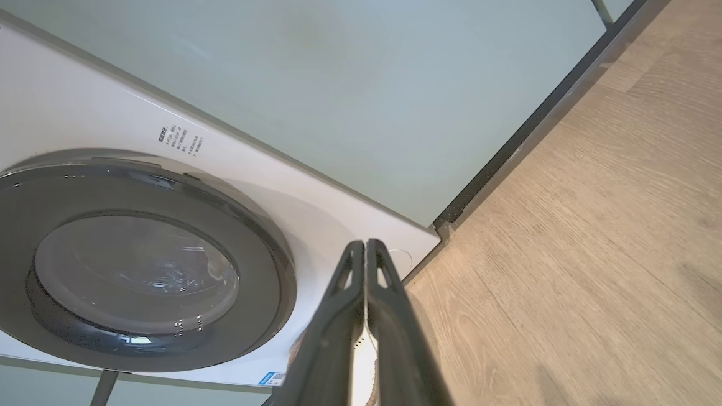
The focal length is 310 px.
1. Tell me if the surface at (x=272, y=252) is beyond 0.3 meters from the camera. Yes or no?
yes
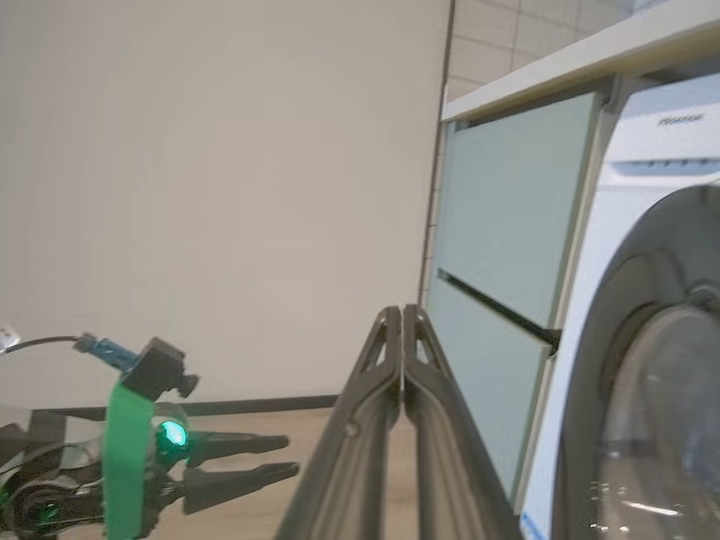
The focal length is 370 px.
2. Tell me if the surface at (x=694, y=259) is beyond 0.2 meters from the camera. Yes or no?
yes
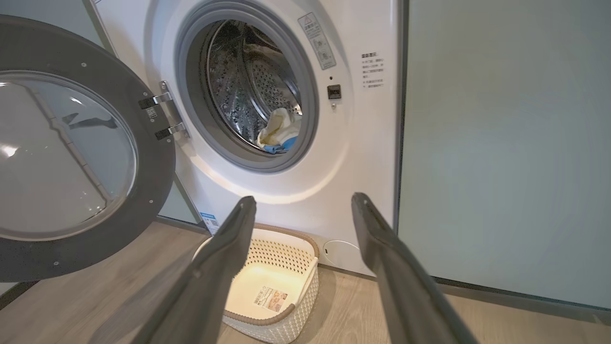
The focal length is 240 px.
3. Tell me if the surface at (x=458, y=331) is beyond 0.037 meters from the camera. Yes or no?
yes
